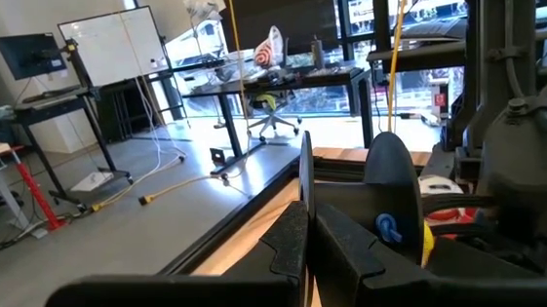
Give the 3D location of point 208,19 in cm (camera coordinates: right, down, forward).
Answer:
(-74.1, -150.9, 360.2)

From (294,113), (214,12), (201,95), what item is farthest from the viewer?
(294,113)

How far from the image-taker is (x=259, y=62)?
298.4cm

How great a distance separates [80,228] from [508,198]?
118.34 inches

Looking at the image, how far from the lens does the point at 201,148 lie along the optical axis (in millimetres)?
3770

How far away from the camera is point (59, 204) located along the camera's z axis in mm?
3039

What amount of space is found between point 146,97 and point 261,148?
2111mm

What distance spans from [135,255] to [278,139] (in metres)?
1.95

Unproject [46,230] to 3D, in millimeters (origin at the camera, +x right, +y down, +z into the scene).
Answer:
(-1934, 656, 2642)

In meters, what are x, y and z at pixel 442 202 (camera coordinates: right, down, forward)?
(0.107, 0.031, 0.197)

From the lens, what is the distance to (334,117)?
3.69 meters

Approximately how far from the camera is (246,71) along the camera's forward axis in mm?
2684

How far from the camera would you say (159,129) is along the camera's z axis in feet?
14.98

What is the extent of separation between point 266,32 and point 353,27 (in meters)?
0.89

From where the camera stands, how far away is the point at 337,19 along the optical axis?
292.9cm

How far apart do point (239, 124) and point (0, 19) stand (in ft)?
9.63

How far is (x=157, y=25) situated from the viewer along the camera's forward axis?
158.44 inches

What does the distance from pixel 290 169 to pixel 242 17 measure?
300.9cm

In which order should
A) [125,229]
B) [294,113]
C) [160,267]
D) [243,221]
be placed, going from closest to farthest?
[243,221], [160,267], [125,229], [294,113]

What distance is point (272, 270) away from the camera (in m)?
0.06

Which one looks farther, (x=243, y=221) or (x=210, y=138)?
(x=210, y=138)

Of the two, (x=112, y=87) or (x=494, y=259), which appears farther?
(x=112, y=87)
